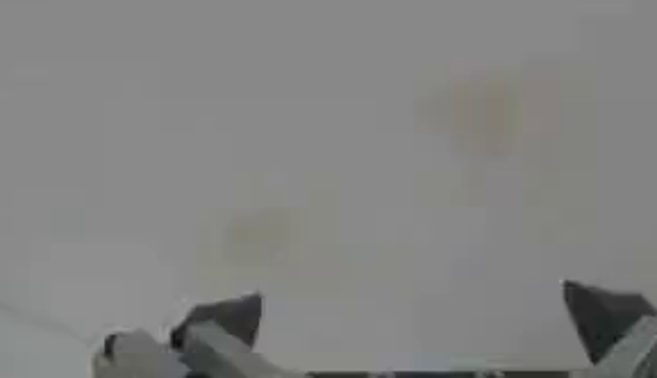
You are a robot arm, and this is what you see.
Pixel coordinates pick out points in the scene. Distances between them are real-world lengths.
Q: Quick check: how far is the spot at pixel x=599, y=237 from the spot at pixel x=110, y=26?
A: 50.7 cm
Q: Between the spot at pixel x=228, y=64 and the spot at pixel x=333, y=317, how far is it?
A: 25.9 cm
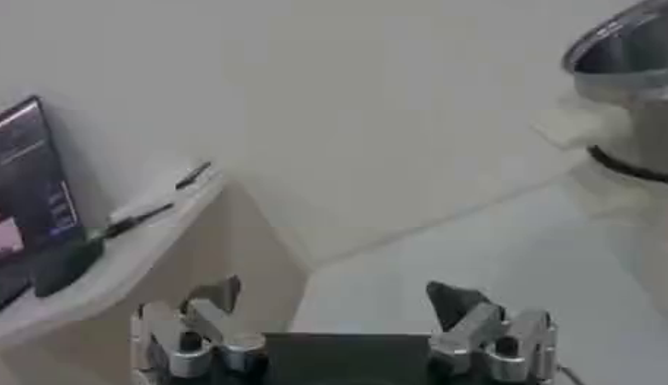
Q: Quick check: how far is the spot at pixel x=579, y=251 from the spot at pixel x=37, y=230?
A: 80.3 cm
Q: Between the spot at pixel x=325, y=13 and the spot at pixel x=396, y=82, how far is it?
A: 14.0 cm
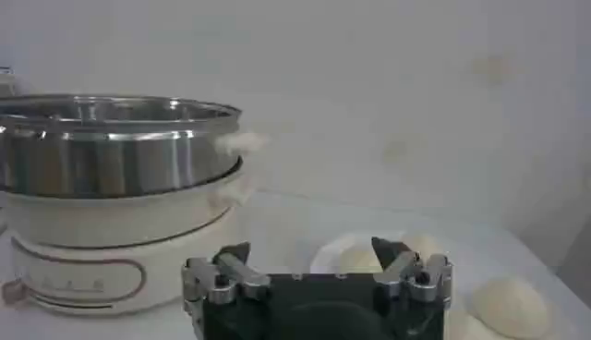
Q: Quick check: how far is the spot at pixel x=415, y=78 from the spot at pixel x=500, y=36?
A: 17.2 cm
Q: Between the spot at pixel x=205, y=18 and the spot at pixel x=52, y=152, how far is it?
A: 51.1 cm
